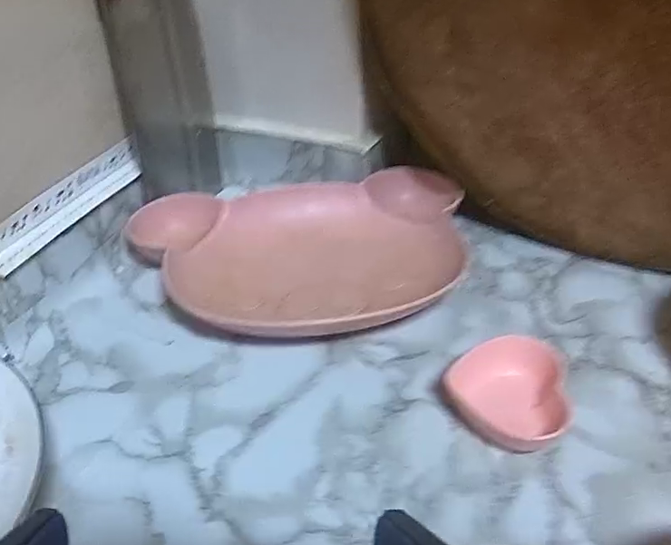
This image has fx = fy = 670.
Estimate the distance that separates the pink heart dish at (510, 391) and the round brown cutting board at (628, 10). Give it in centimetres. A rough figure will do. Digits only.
24

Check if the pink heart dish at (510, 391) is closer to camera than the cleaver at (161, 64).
yes

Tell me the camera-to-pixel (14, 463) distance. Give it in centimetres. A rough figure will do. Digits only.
30

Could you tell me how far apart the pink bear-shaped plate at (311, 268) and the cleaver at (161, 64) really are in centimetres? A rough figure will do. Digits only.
18

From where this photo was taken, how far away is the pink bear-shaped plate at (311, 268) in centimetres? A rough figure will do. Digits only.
46

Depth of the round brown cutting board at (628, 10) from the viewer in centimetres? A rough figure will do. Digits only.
37

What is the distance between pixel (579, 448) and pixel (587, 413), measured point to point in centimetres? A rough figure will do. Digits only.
3

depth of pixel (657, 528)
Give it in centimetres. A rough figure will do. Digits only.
29

